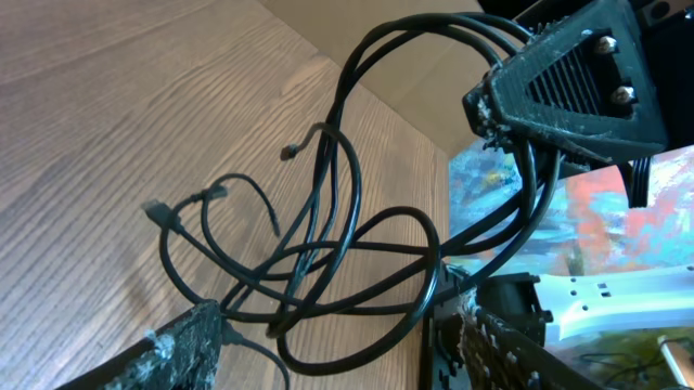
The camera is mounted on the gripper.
Quick one: depth of the surface at (x=541, y=50)? No need to be exact.
13 cm
What's the range from the camera to the surface at (x=174, y=160)? No need to be exact.
43 cm
Relative to the camera, is the surface at (x=154, y=132) farther off than the surface at (x=396, y=121)?
no
